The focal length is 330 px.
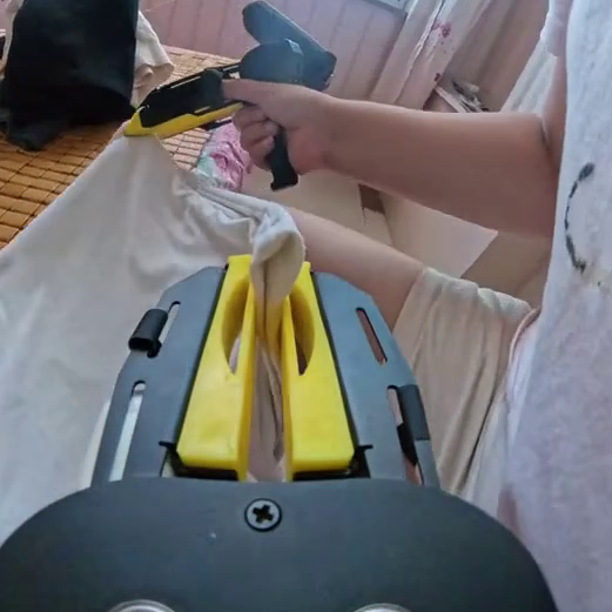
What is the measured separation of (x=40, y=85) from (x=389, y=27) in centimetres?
150.5

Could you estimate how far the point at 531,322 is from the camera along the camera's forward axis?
0.744ft

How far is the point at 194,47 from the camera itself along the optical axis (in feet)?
3.982

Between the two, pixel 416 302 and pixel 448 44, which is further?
pixel 448 44

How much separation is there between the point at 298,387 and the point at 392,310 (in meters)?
0.195

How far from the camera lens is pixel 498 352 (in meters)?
0.219

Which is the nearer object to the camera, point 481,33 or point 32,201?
point 32,201

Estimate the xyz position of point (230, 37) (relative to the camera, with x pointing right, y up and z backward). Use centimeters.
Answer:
(-33.6, 124.9, -119.2)

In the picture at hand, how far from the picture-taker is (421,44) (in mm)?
1083

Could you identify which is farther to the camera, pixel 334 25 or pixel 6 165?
pixel 334 25

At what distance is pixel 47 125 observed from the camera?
37.2 cm

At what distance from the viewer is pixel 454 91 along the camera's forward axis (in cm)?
117.9

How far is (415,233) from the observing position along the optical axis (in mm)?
1303

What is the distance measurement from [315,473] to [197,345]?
0.139 ft

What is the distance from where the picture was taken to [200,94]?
0.227m

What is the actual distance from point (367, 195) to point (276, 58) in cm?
151.9

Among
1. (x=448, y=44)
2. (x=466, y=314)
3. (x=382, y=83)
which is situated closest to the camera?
(x=466, y=314)

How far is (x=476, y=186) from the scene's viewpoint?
22.8 centimetres

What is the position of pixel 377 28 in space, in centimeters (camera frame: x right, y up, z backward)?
(36.7, 125.8, -117.1)

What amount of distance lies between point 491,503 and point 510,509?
15 millimetres

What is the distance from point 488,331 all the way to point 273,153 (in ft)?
0.738

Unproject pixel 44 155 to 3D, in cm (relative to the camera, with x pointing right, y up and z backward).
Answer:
(-39.1, 21.2, -36.1)

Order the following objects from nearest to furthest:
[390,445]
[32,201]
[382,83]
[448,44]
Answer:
[390,445], [32,201], [448,44], [382,83]
